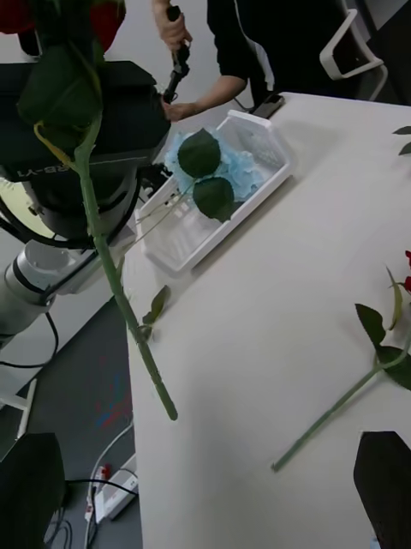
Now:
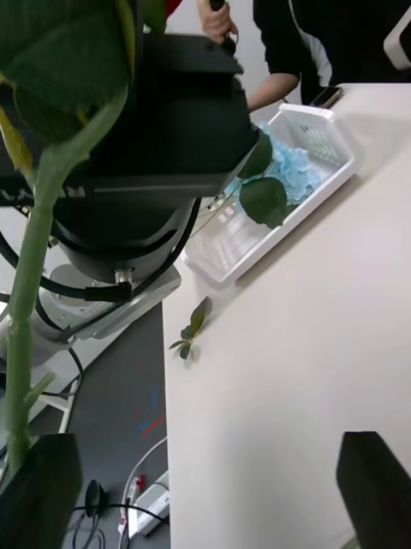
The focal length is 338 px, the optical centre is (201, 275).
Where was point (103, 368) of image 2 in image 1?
[63, 364]
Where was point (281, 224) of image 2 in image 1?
[229, 218]
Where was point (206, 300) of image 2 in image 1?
[165, 288]
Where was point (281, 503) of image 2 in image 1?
[229, 445]
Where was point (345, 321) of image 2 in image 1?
[280, 299]
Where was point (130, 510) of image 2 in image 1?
[97, 497]
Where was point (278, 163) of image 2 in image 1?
[226, 165]
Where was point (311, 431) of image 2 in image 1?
[252, 387]
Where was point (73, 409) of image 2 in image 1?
[32, 407]
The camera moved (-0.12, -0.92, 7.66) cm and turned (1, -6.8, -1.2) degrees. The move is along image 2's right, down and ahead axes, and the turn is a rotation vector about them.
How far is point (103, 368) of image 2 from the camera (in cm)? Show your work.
Match in image 1: (63, 364)
Lens distortion: small
With the camera's turn undone = (63, 364) rotated by (-1, 6.8, 1.2) degrees = (106, 364)
Disparity in y = 364 - 368 = -4 px, too small to triangulate
Depth by eye ≈ 302.3 cm
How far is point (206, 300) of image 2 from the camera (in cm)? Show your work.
Match in image 1: (165, 288)
Lens distortion: small
With the camera's turn undone = (165, 288) rotated by (-1, 6.8, 1.2) degrees = (205, 293)
Disparity in y = 293 - 300 = -7 px, too small to triangulate
Depth by eye ≈ 73.5 cm
